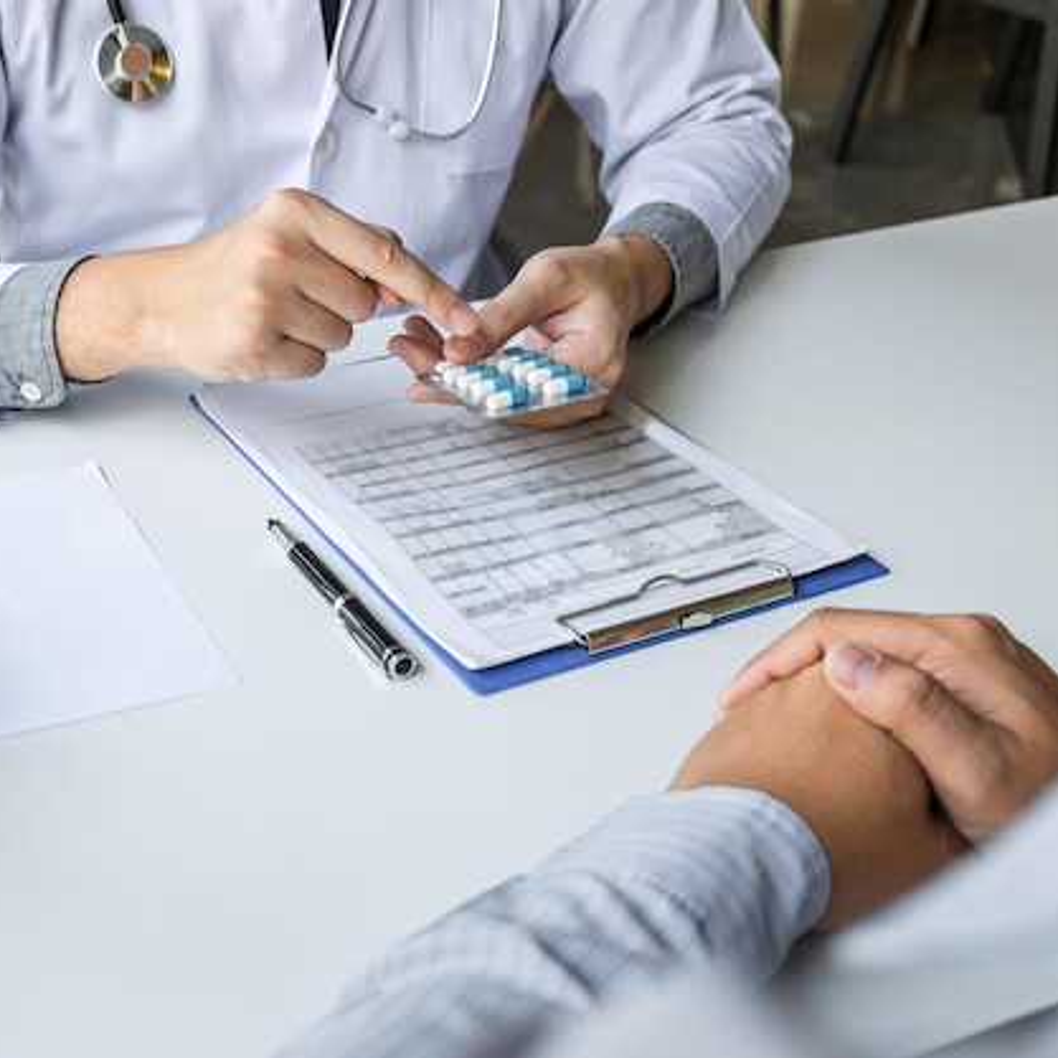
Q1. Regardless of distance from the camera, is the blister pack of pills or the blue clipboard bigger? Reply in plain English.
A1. Setting the blister pack of pills against the blue clipboard, the bigger one is the blue clipboard.

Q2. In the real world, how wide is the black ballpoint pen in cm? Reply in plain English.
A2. From the image, the width of the black ballpoint pen is estimated at 1.2 cm.

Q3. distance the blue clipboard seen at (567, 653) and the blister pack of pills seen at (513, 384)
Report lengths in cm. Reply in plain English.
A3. In the real scene, the blue clipboard seen at (567, 653) and the blister pack of pills seen at (513, 384) are separated by 17.7 cm, point to point.

